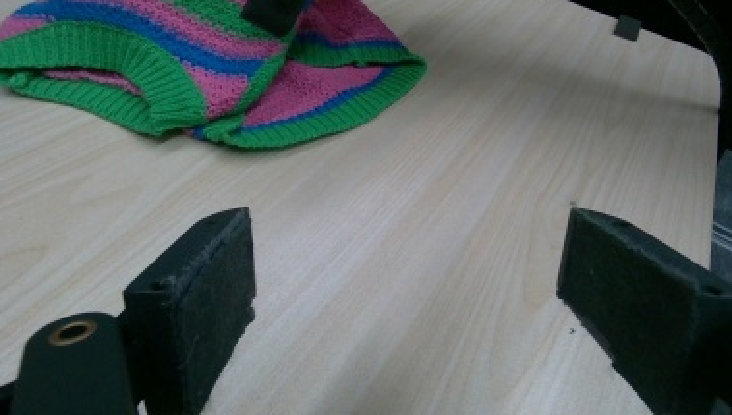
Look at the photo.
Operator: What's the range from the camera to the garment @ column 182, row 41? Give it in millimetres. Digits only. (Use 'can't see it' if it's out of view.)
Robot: 216
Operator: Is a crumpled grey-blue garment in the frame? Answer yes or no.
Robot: No.
